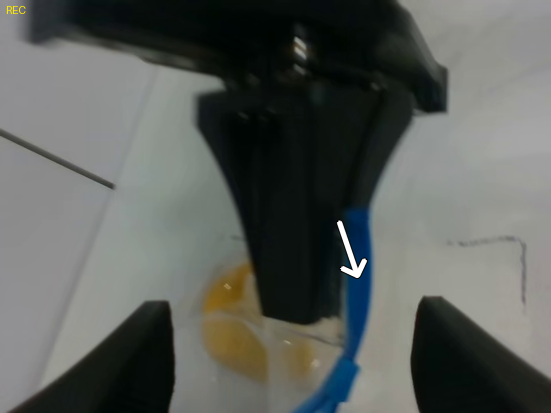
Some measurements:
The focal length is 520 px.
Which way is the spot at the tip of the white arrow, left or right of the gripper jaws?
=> Right
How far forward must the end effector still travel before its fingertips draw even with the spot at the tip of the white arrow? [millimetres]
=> Around 46 mm
